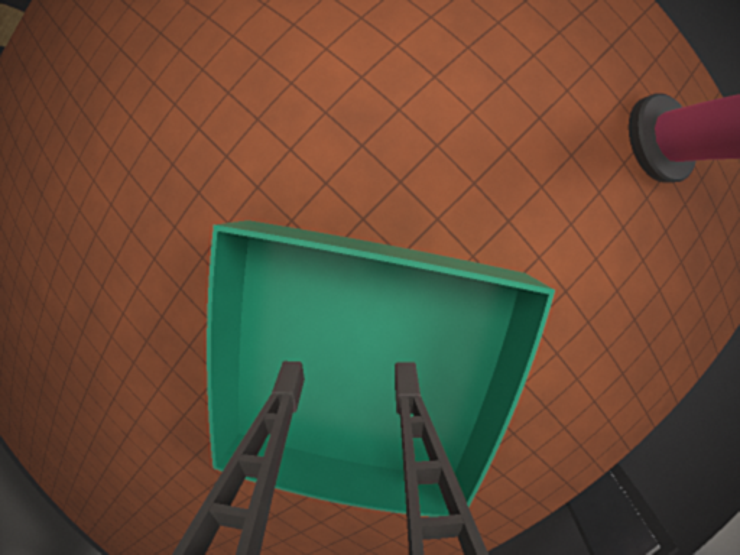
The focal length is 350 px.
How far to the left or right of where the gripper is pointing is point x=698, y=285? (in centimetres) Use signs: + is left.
-38.0
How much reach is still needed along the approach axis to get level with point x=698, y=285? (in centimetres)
14.1
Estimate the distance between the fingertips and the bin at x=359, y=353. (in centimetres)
17.7
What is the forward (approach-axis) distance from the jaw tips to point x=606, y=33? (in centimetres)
20.1
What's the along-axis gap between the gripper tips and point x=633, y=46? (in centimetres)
19.8
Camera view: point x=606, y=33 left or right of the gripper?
right
